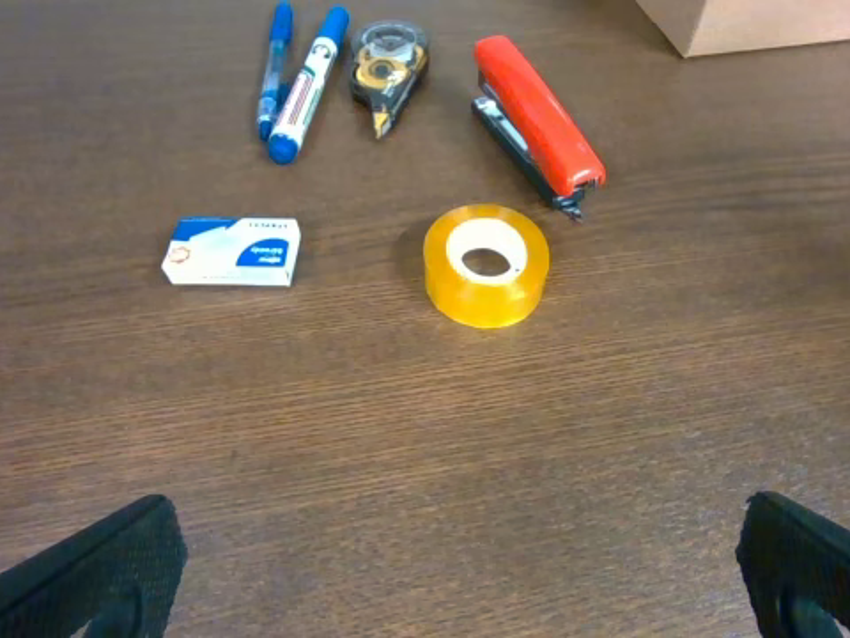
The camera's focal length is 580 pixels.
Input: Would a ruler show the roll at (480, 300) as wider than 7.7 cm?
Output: no
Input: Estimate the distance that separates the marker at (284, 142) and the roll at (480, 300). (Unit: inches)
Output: 5.4 in
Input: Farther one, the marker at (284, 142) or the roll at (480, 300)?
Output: the marker
